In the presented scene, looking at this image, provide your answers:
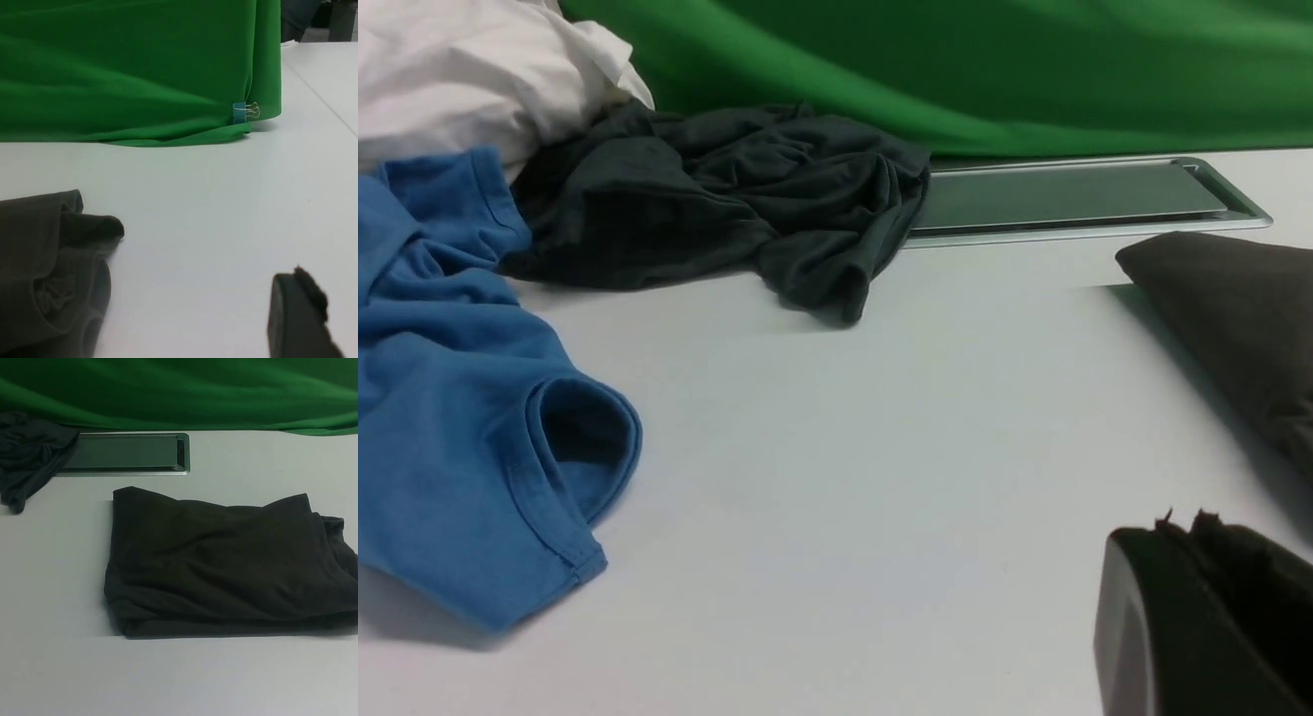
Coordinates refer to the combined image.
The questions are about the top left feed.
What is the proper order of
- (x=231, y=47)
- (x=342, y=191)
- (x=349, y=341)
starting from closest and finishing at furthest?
(x=349, y=341) → (x=342, y=191) → (x=231, y=47)

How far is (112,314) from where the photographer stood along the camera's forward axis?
0.37m

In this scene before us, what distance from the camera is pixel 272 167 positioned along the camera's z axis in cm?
59.9

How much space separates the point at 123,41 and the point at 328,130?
0.34m

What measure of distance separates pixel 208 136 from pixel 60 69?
230 millimetres

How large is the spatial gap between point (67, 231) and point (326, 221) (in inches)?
10.65

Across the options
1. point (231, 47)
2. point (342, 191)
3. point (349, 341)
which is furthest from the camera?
point (231, 47)

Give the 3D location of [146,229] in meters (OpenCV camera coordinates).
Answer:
(-0.034, 0.053, 0.472)

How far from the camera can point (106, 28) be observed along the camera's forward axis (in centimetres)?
60.9

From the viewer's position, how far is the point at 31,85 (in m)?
0.64

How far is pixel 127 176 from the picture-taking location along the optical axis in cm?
57.8

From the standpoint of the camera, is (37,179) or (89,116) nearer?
(37,179)

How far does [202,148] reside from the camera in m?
0.65

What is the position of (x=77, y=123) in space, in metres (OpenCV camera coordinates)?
(-0.150, -0.082, 0.668)

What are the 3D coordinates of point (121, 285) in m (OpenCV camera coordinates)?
(-0.051, 0.094, 0.397)

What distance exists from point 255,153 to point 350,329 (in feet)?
1.08

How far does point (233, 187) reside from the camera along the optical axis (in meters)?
0.55

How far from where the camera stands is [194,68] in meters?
0.64

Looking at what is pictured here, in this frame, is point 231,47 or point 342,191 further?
point 231,47

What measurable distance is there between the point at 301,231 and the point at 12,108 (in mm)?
442

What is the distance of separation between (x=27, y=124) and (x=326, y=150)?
0.44 metres

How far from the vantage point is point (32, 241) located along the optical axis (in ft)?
1.27

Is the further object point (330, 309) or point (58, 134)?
point (58, 134)
